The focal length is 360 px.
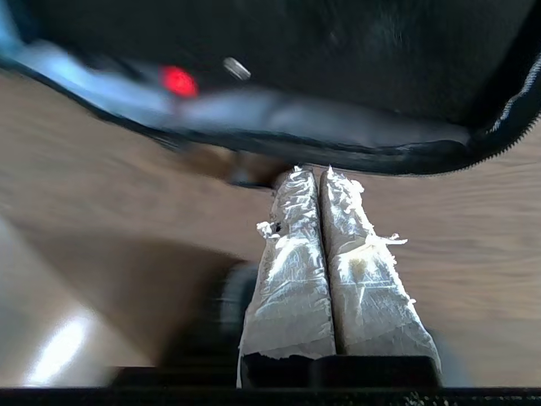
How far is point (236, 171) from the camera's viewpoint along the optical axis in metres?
0.42

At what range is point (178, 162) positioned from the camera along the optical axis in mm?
434

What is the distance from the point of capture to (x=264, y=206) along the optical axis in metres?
0.45

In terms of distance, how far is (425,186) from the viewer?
374 mm

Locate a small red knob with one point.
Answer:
(178,82)

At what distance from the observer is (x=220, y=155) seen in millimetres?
414

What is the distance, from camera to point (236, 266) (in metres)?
0.53
